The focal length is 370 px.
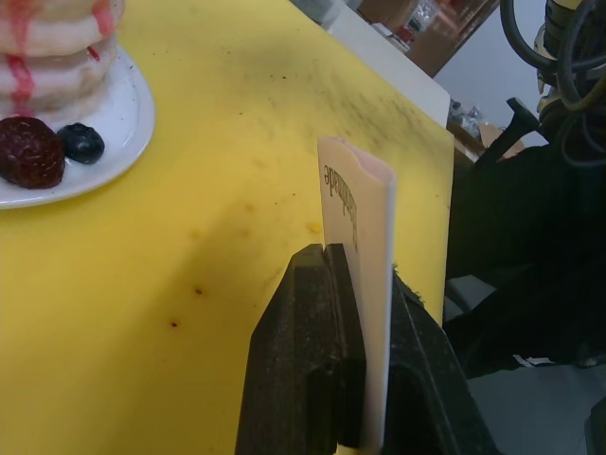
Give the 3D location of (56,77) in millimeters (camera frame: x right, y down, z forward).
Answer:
(-72, -45, 108)

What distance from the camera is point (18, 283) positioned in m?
0.104

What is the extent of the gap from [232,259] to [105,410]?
0.066m

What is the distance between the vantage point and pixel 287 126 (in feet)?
0.743

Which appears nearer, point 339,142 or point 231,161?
point 339,142

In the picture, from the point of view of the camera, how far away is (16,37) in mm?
93

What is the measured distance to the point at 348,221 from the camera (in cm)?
7.3

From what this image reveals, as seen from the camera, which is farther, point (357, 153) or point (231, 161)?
point (231, 161)

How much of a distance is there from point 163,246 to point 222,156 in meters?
0.063

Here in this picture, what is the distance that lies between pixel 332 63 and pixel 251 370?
0.315 meters

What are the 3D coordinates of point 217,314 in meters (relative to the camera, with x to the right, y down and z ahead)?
(-0.029, 0.028, 0.129)

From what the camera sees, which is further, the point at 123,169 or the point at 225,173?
the point at 225,173

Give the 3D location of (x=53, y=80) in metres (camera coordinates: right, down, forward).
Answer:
(-0.072, -0.044, 0.108)

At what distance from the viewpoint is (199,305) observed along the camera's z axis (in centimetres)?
12.7

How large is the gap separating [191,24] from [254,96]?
0.212 ft

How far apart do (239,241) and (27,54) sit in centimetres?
8.9

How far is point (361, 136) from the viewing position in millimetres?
274

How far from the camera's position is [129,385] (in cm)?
10.1

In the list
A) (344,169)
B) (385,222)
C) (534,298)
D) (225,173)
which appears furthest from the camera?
(534,298)

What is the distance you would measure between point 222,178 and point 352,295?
0.385ft

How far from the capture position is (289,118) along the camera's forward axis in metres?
0.233

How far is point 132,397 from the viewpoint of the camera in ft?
0.328

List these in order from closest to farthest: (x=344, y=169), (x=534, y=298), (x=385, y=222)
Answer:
(x=385, y=222), (x=344, y=169), (x=534, y=298)
